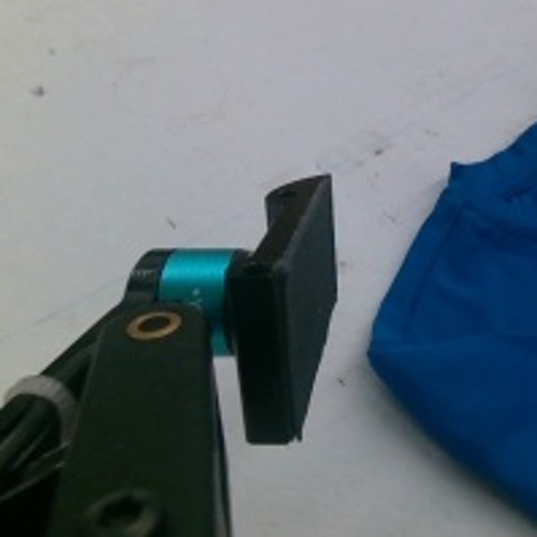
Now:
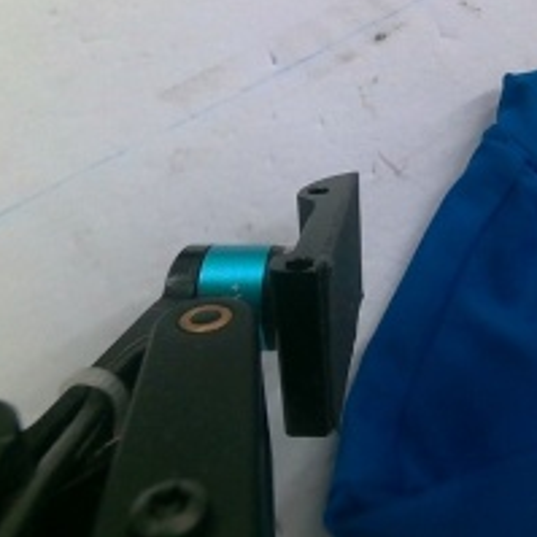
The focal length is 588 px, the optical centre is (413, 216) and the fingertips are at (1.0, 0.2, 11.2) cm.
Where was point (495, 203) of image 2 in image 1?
[448, 228]
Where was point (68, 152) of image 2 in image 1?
[213, 216]
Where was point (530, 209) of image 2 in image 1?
[469, 230]
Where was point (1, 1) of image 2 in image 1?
[168, 145]
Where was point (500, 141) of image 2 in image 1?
[449, 195]
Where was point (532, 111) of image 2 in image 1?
[468, 181]
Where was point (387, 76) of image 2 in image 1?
[383, 172]
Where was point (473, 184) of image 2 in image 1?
[435, 219]
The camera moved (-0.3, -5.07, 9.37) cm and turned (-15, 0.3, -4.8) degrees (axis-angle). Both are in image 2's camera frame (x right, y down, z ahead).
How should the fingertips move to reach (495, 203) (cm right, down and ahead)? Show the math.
Same point in image 1: (448, 228)
Lens distortion: small
Without the rotation = (448, 228) rotated by (15, -0.3, 4.8) degrees = (451, 74)
Shift in y = 74 − 203 = -129 px
Pixels from centre = 74 − 216 = -142 px
Depth = (focal length × move down − pixels from centre × move ahead) ÷ shift = (588 × (-5.07) − (-142) × 9.37) ÷ (-129) = (-2981.16 − (-1330.54)) ÷ (-129) = -1650.62 ÷ (-129) = 12.8 cm
Right of the camera = (x − centre x) × depth ÷ focal length = (495 − 413) × 12.8 ÷ 588 = 1.8 cm
Down from the camera = (y − centre y) × depth ÷ focal length = (203 − 216) × 12.8 ÷ 588 = -0.3 cm
Offset = (right, down, depth) − fingertips = (1.8, -0.3, 12.8) − (1.0, 0.2, 11.2) = (0.8, -0.5, 1.6) cm
Between the fingers? no
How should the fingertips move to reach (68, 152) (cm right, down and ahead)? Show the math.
Same point in image 1: (213, 216)
Lens distortion: small
Without the rotation = (213, 216) rotated by (15, -0.3, 4.8) degrees = (209, 41)
Shift in x = 209 − 68 = 141 px
Pixels from centre = 209 − 413 = -204 px
Depth = (focal length × move right − pixels from centre × move ahead) ÷ shift = (588 × (-0.3) − (-204) × 9.37) ÷ 141 = (-176.4 − (-1911.48)) ÷ 141 = 1735.08 ÷ 141 = 12.3 cm
Right of the camera = (x − centre x) × depth ÷ focal length = (68 − 413) × 12.3 ÷ 588 = -7.2 cm
Down from the camera = (y − centre y) × depth ÷ focal length = (152 − 216) × 12.3 ÷ 588 = -1.3 cm
Offset = (right, down, depth) − fingertips = (-7.2, -1.3, 12.3) − (1.0, 0.2, 11.2) = (-8.2, -1.5, 1.1) cm
Between the fingers? no
